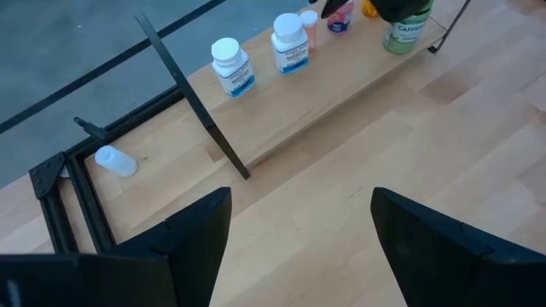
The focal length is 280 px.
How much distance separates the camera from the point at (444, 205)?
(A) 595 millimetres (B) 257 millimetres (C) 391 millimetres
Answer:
(C) 391 millimetres
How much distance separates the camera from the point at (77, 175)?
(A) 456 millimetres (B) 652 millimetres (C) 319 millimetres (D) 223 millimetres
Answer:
(A) 456 millimetres
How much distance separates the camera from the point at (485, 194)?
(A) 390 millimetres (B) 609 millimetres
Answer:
(A) 390 millimetres
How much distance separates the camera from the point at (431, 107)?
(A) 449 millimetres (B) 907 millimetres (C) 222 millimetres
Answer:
(A) 449 millimetres
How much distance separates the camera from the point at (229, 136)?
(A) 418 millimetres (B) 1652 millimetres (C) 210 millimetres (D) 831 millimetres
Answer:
(A) 418 millimetres
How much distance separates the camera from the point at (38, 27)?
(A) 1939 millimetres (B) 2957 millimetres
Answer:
(A) 1939 millimetres
